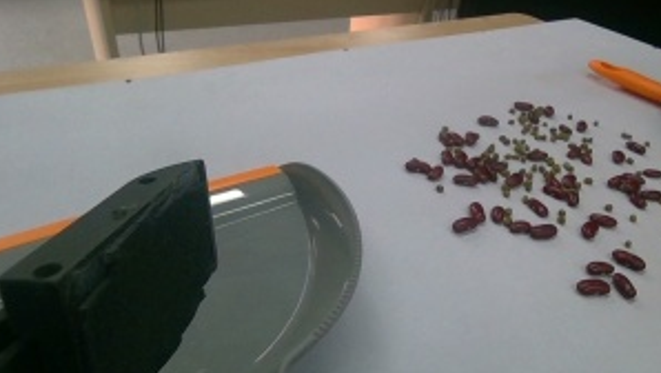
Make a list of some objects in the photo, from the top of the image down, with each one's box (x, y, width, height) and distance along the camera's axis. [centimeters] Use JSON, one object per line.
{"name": "red kidney bean", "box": [452, 218, 27, 15], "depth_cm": 26.5}
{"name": "red kidney bean", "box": [530, 224, 29, 16], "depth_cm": 26.6}
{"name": "red kidney bean", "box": [612, 249, 33, 22], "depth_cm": 25.6}
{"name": "red kidney bean", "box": [586, 262, 28, 13], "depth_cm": 24.6}
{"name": "red kidney bean", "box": [612, 273, 25, 27], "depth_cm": 23.9}
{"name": "red kidney bean", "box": [577, 278, 33, 20], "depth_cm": 23.4}

